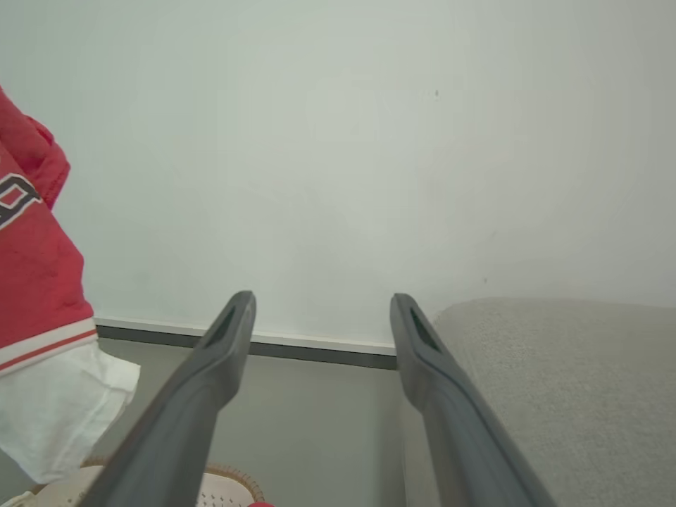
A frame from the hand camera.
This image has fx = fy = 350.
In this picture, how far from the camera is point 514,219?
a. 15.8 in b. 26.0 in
b
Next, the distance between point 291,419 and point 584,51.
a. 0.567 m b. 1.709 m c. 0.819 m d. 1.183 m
c
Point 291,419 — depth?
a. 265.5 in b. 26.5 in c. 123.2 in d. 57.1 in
b
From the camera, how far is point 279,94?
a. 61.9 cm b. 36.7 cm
a
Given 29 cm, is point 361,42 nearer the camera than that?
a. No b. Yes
a
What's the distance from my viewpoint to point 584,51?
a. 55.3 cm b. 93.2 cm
a
